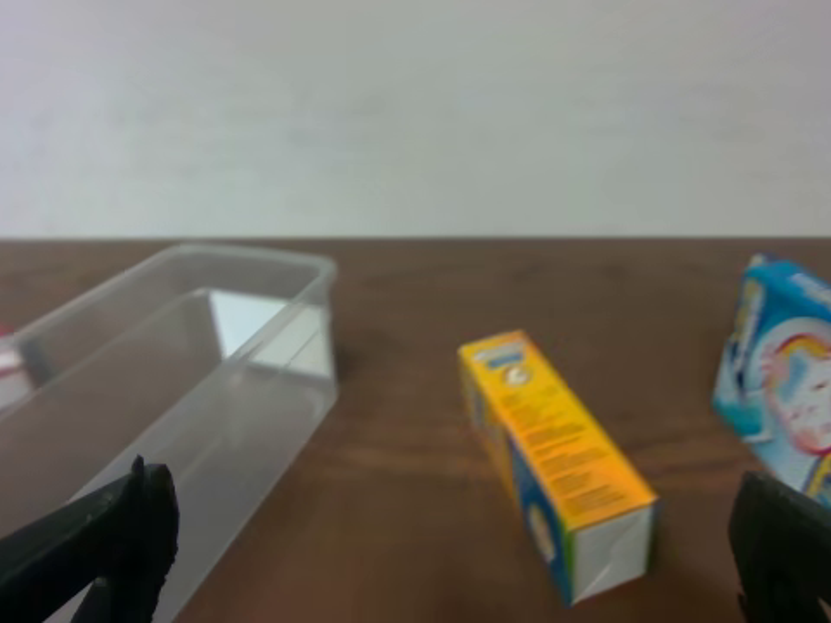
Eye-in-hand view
In which lateral direction, left or right, does the container located at [182, 360] sit relative to the gripper? Use a full sentence.
Answer:
The side of the gripper that the container located at [182, 360] is on is the left.
Is the gripper to the left of the yellow box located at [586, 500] in the image? Answer yes or no.
Answer:
Yes
How far forward is the container located at [182, 360], measured from the fingertips along where the gripper points (metres)? Use a full sentence.
Answer:
Depth-wise, along the approach, the container located at [182, 360] lies in front of the fingers by 0.266 m.
